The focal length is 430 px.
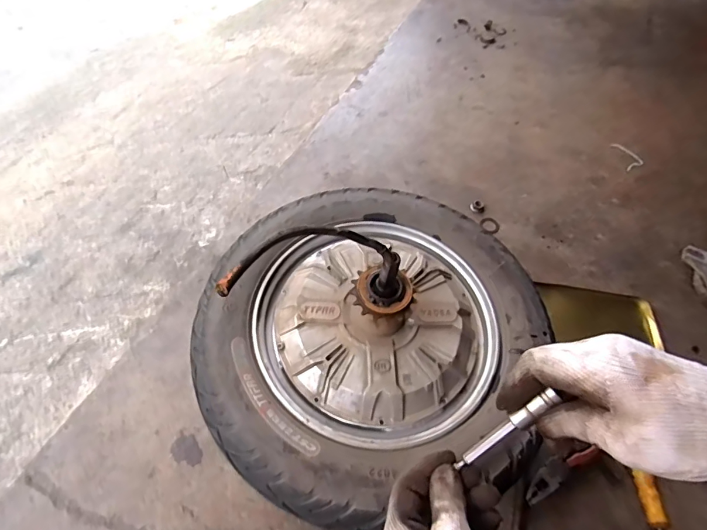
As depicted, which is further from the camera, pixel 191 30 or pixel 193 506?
pixel 191 30

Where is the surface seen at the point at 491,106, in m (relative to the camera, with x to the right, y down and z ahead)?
(0.358, -0.411, 1.130)

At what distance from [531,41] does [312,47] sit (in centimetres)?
66.3

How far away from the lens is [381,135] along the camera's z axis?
3.308 ft

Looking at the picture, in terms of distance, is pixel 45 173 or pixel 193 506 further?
pixel 45 173

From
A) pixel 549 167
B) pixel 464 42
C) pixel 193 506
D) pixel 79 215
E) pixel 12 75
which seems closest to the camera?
pixel 193 506

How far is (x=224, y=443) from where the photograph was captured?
403mm

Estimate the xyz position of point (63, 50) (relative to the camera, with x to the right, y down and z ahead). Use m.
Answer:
(-1.102, -0.814, 1.607)

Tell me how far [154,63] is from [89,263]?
0.919m

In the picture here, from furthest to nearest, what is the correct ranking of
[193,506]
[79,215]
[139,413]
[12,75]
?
[12,75], [79,215], [139,413], [193,506]

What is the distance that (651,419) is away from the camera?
248 mm

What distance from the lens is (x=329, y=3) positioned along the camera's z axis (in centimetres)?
154.6

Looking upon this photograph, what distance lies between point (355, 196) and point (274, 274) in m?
0.152

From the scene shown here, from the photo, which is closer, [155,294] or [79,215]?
[155,294]

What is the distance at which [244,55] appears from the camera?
1.338 metres

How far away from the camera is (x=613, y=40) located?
137.5cm

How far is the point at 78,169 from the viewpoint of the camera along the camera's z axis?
98.8 centimetres

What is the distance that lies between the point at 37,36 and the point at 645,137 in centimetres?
215.1

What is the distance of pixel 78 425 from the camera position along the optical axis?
23.88 inches

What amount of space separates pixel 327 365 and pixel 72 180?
2.842ft

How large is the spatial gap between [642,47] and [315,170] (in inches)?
46.05

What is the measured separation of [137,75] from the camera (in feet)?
4.478

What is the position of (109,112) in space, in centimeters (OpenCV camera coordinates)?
(-66.9, -41.6, 116.1)
